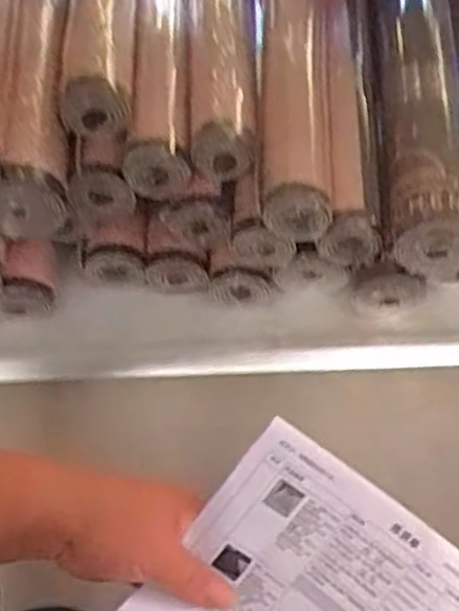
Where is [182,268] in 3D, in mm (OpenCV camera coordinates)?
(-63, -49, 1105)

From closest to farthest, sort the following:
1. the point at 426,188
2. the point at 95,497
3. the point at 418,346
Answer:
the point at 95,497
the point at 426,188
the point at 418,346

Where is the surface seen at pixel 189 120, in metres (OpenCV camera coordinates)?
(-0.049, -0.241, 1.073)

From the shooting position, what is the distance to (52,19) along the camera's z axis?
48.31 inches

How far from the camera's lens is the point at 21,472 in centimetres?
45.4

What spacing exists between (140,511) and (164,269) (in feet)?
2.27

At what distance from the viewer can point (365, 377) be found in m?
1.21

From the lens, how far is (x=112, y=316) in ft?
3.71

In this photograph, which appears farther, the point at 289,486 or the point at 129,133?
the point at 129,133

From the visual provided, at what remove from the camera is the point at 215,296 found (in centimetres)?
111.7

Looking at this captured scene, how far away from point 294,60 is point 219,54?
0.347 feet

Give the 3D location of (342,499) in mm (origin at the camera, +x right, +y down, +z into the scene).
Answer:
(67, 116, 447)

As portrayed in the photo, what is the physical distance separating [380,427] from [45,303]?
550 mm

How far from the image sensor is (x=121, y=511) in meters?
0.44

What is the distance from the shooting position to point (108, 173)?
1028 millimetres

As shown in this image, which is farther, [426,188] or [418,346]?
[418,346]

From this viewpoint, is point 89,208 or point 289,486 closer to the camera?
point 289,486

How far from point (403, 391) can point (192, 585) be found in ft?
2.63

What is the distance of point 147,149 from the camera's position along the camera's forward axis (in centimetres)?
99.7

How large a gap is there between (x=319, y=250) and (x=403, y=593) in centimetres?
61.5

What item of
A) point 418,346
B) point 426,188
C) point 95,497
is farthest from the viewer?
point 418,346

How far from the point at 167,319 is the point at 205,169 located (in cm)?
22.0

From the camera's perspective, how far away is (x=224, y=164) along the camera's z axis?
105.3cm
